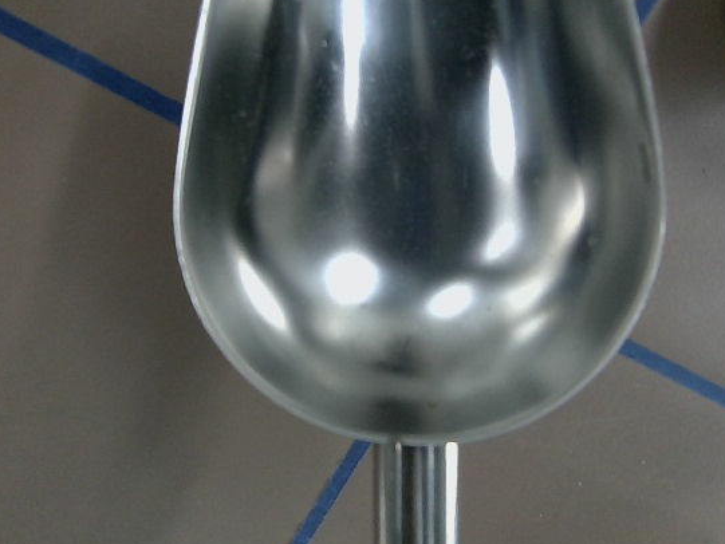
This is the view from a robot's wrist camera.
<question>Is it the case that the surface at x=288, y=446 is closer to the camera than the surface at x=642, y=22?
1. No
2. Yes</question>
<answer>1</answer>
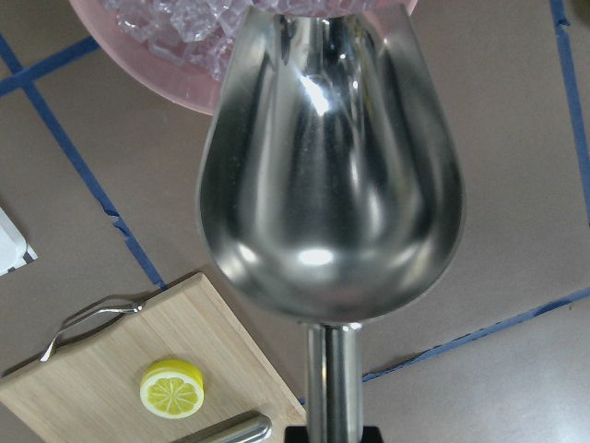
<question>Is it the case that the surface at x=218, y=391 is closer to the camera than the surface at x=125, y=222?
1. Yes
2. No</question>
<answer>2</answer>
